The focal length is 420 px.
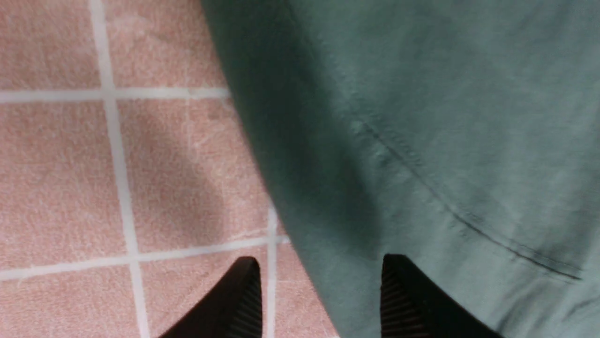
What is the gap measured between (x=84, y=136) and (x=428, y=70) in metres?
0.09

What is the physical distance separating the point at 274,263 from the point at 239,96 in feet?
0.18

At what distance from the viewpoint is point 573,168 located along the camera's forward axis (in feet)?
0.54

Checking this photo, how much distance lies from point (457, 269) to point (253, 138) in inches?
3.95

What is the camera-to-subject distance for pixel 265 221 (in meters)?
0.13

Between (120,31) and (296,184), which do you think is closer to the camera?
(120,31)

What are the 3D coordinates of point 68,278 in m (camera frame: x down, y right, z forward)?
(0.027, -0.064, 0.113)

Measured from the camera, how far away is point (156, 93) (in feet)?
0.33

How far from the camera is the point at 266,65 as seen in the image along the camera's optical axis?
0.11 m

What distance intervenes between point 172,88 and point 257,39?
0.02 meters

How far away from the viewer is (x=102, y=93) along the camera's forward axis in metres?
0.10

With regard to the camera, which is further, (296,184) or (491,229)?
(491,229)

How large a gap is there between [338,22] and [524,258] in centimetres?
12.8

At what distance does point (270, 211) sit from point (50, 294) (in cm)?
6.2

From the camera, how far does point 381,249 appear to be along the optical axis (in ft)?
0.48

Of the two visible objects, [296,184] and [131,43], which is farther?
[296,184]

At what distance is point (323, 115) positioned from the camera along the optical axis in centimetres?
11.9

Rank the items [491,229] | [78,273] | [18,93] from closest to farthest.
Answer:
[18,93] < [78,273] < [491,229]

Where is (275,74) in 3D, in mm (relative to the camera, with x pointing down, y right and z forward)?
(-26, -9, 109)

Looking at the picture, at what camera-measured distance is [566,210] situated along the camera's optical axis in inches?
6.79

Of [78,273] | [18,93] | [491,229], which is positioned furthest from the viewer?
[491,229]

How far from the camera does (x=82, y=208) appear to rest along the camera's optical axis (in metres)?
0.11

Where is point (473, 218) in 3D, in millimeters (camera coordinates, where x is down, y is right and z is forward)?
(15, 60, 156)
